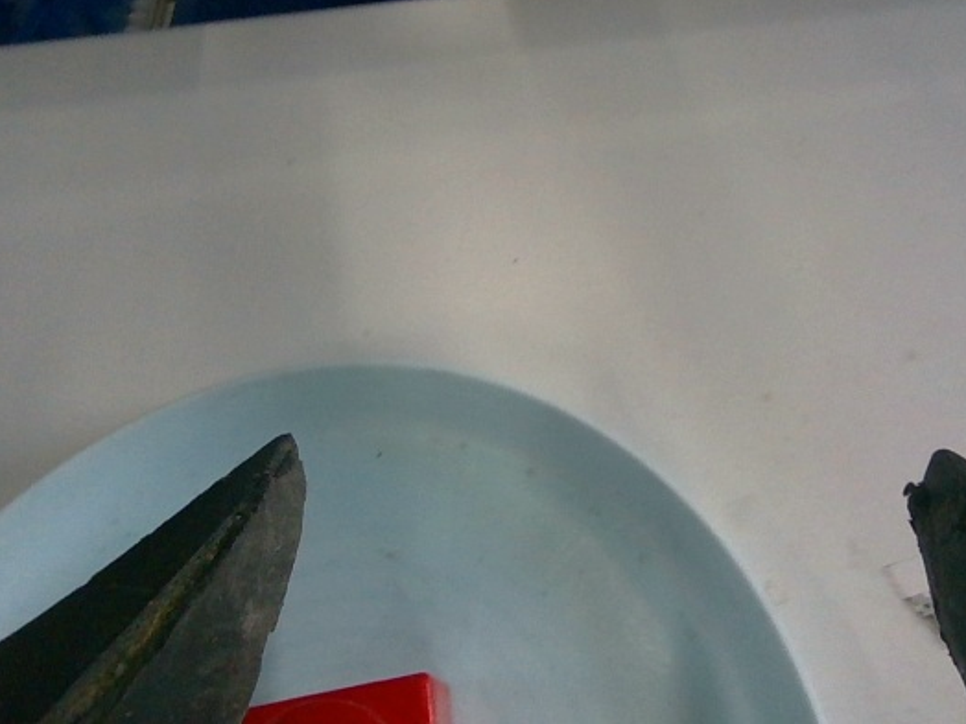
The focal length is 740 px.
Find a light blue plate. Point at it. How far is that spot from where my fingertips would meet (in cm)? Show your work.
Where the fingertips would meet: at (609, 463), depth ≈ 10.1 cm
Light blue plate: at (493, 542), depth ≈ 16.3 cm
Ahead = object depth - fingertip depth = 16.3 - 10.1 = 6.2 cm
Right of the fingertips ≈ -2.0 cm
Down from the fingertips ≈ 3.2 cm
Total distance = √(ahead² + right² + down²) = √(6.2² + (-2.0)² + 3.2²) = 7.3 cm
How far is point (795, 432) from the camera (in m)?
0.184
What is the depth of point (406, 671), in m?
0.150
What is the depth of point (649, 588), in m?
0.157
